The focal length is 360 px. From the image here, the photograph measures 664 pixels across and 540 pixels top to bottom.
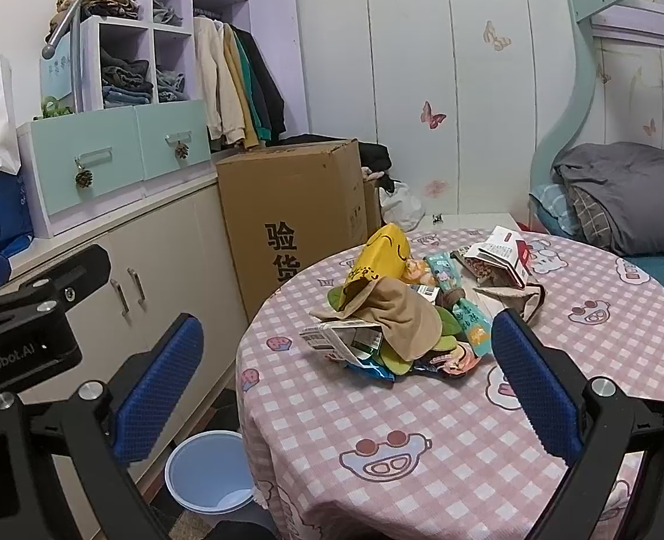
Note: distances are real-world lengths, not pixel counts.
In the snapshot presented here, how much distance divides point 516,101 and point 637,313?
1452 mm

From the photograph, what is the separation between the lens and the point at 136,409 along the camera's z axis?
0.073 metres

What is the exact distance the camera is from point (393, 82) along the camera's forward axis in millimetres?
1507

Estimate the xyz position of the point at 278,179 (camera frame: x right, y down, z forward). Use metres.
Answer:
(-0.171, -0.284, 1.107)

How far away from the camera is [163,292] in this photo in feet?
3.224

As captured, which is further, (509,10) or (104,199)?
(509,10)

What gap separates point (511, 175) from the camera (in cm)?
154.7

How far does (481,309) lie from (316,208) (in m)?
0.829

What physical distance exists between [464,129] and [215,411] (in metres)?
1.615

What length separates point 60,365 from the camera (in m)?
0.079

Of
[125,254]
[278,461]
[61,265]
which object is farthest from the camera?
[125,254]

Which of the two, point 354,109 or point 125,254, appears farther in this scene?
point 354,109

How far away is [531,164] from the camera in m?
1.490

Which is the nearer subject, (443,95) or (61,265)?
(61,265)

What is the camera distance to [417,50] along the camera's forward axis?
1406mm

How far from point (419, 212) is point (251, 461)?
4.733ft

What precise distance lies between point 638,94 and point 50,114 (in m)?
2.475

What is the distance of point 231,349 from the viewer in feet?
4.400

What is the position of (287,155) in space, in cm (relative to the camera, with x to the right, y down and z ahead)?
(-14.3, -35.3, 107.4)

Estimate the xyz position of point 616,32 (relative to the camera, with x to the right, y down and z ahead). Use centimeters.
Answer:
(138.5, -107.5, 101.4)

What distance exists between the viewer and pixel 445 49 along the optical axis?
137.1cm

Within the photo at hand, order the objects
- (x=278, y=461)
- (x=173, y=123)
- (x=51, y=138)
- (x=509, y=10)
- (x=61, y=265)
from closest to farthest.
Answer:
(x=61, y=265)
(x=278, y=461)
(x=51, y=138)
(x=173, y=123)
(x=509, y=10)

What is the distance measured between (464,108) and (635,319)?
4.765 ft
